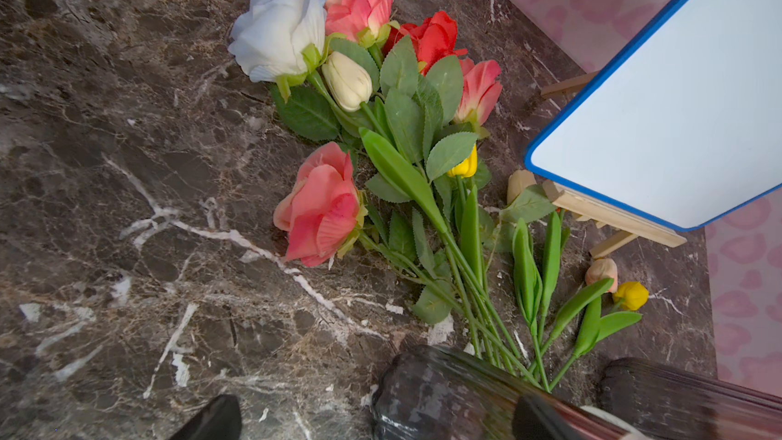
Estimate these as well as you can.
Distance from the end of the fingers to the pink tulip at pixel column 482, row 90, please.
0.290 meters.
In the approach direction, what's the distance between the fingertips and the pink bloom at pixel column 317, row 212?
0.126 meters.
The gripper tips — how far from the blue-framed whiteboard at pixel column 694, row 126?
0.318 meters.
what correction lines the end effector up with the pink bloom at pixel column 317, row 212? horizontal and vertical
0.039 meters to the left, 0.009 meters up.
